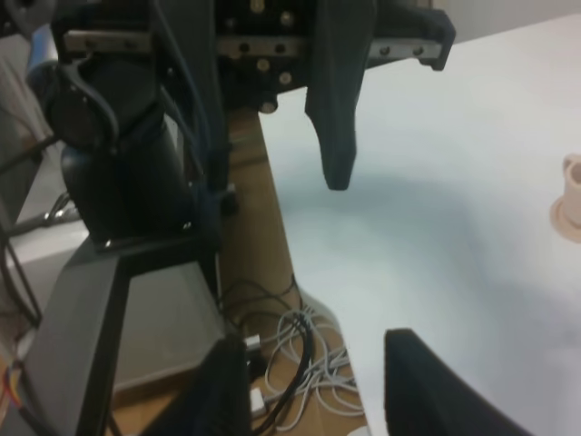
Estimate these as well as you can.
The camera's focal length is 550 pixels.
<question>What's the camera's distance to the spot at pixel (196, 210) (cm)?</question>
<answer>52.8</answer>
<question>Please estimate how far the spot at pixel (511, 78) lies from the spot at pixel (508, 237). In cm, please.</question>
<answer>29.2</answer>
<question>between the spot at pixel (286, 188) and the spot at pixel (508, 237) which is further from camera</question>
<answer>spot at pixel (286, 188)</answer>
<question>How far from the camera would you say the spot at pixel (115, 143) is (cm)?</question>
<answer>42.6</answer>
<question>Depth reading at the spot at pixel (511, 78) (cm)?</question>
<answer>66.7</answer>
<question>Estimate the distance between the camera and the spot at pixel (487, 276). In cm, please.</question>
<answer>42.8</answer>
